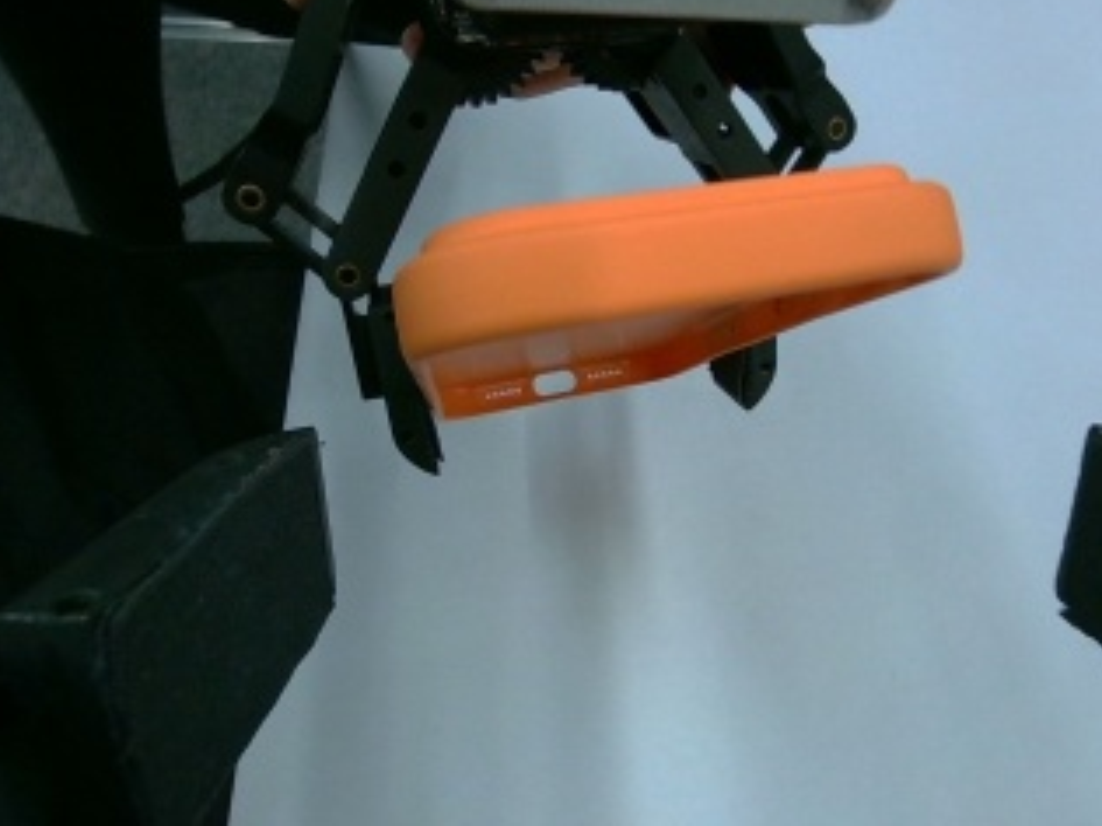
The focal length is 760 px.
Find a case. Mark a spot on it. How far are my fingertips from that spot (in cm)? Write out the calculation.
Where the fingertips would meet: pixel (685, 449), depth ≈ 11.2 cm
Case: pixel (673, 285), depth ≈ 8.8 cm
Ahead = object depth − fingertip depth = 8.8 − 11.2 = -2.4 cm
Right of the fingertips ≈ -0.3 cm
Down from the fingertips ≈ -2.0 cm
Total distance = √(ahead² + right² + down²) = √((-2.4)² + (-0.3)² + (-2.0)²) = 3.1 cm
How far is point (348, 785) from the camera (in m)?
0.207
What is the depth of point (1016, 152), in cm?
37.7
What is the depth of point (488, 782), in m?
0.213
